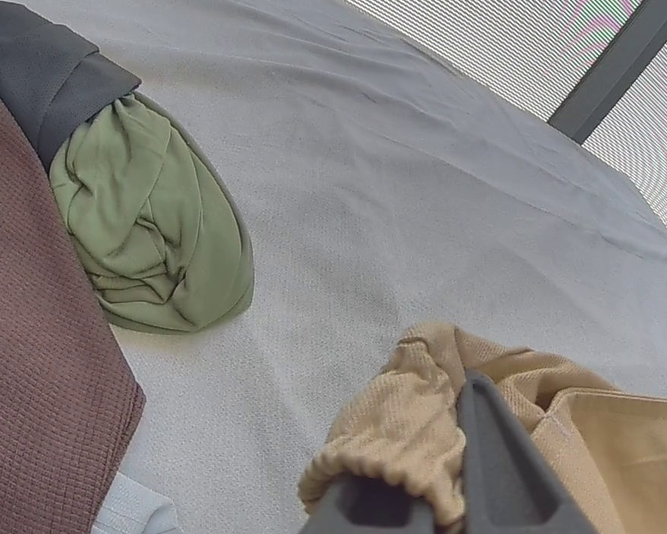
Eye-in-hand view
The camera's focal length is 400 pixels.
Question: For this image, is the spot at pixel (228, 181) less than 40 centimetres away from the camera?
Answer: Yes

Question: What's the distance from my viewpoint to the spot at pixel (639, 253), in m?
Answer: ~0.647 metres

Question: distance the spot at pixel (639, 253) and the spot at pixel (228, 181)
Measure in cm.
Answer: ~77.7 centimetres

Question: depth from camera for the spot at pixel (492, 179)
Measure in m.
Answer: ~0.522 metres

